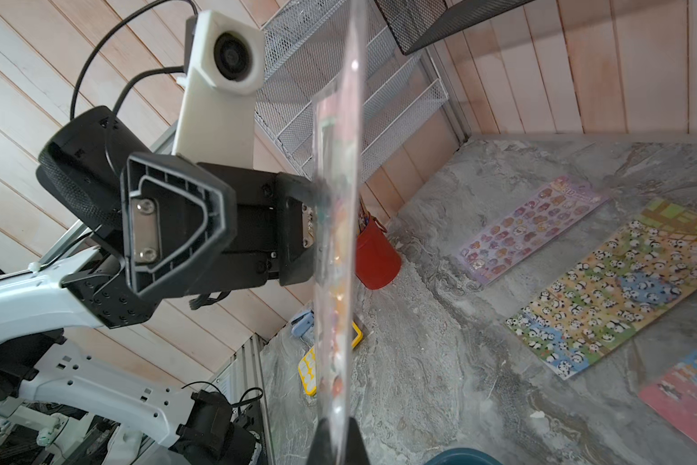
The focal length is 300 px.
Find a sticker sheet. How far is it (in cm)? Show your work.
Pixel: (671, 249)
Edges: (610, 236), (664, 312)
Span in pixels = sqrt((664 - 610)^2 + (312 - 236)^2) = 93 px
Real span ≈ 10.2 cm
Depth = focal length * real span / span in pixels = 300 * 10.2 / 93 = 32.9 cm
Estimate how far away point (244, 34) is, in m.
0.164
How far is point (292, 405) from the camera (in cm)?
55.8
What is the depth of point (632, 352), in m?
0.292
